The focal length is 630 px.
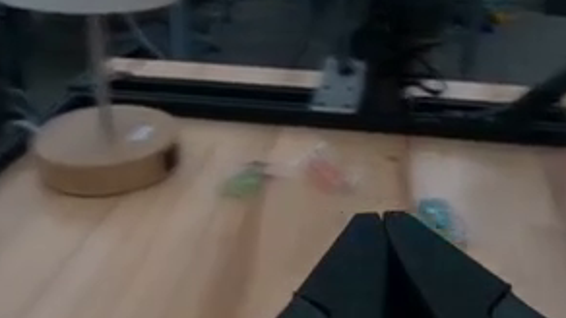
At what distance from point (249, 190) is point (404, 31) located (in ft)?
0.745

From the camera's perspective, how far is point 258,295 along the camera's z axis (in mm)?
463

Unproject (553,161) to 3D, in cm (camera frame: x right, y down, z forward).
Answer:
(28.4, 0.3, 64.4)

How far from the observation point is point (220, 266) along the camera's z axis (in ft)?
1.619

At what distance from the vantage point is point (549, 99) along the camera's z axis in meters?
0.659

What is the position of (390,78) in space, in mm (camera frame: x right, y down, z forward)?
(123, -91, 706)

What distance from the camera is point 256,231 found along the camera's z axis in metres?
0.533

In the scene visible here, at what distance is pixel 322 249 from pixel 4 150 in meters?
0.338

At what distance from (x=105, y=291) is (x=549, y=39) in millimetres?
3520

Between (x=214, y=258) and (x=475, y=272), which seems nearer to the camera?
(x=475, y=272)

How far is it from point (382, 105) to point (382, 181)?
130 millimetres

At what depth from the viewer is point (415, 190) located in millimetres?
592

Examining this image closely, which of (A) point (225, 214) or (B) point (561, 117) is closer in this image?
(A) point (225, 214)

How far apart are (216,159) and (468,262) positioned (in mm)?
571

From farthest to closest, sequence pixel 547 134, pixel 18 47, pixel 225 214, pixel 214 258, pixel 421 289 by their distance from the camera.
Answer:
pixel 18 47 → pixel 547 134 → pixel 225 214 → pixel 214 258 → pixel 421 289

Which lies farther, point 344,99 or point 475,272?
point 344,99

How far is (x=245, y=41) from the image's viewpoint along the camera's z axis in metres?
3.472

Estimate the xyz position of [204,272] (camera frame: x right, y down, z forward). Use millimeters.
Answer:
(-59, 86, 486)

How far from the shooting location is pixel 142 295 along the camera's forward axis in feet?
1.514

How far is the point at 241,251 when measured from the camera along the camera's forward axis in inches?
20.02

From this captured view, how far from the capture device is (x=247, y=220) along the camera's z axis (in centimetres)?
54.9

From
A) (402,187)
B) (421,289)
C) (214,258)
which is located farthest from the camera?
(402,187)

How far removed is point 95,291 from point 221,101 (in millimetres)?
326
